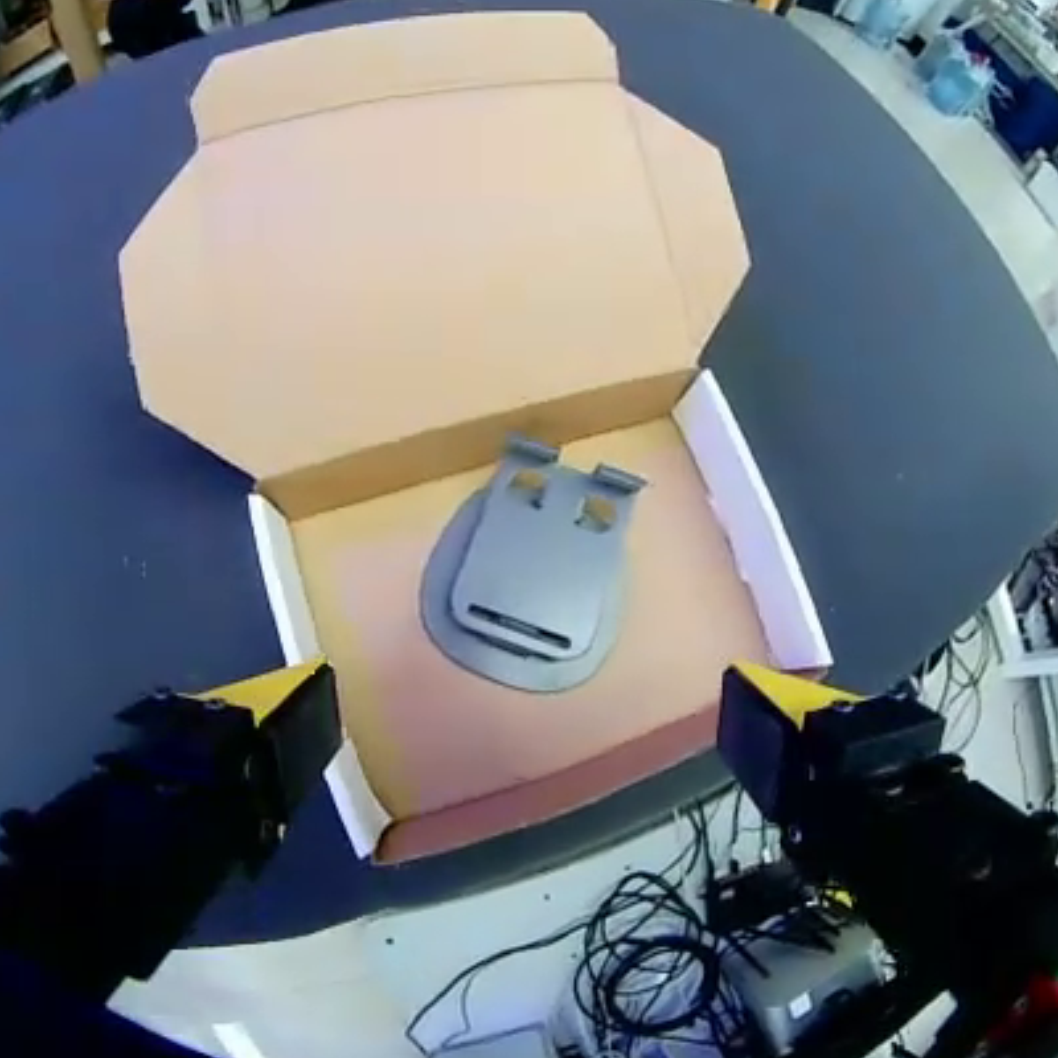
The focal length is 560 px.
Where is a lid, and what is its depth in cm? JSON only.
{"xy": [419, 247], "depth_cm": 19.7}
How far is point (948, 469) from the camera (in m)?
0.29
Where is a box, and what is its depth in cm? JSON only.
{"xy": [749, 546], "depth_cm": 23.0}
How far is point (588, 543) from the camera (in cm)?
22.0
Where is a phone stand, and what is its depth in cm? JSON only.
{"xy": [532, 588], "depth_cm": 21.1}
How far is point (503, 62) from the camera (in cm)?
19.6
